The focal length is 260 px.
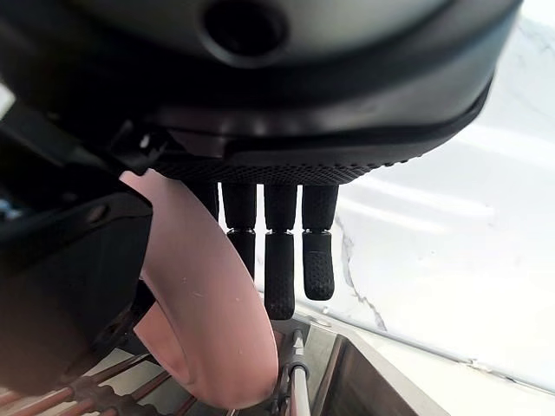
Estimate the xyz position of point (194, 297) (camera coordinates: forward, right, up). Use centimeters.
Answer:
(9.1, -2.8, -2.8)

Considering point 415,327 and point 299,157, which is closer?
point 299,157

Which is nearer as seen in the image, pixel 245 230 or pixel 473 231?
pixel 245 230

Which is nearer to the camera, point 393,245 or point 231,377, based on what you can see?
point 231,377

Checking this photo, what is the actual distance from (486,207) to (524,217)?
0.187 feet

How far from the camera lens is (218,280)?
9.3 cm

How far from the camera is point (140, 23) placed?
0.04 meters

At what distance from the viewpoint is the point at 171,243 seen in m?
0.09

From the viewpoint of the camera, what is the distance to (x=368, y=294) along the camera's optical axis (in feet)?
1.42

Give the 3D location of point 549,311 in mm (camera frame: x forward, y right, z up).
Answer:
(396, 421, -145)

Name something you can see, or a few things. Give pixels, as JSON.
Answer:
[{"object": "pink dish", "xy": [203, 295]}]

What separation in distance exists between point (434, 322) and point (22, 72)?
20.18 inches

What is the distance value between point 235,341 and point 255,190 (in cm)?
7.4

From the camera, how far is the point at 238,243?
14.5 cm

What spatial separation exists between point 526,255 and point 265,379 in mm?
500

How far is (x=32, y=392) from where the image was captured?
5.2cm

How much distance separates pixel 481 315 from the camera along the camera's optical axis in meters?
0.41

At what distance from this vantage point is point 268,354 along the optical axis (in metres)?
0.11
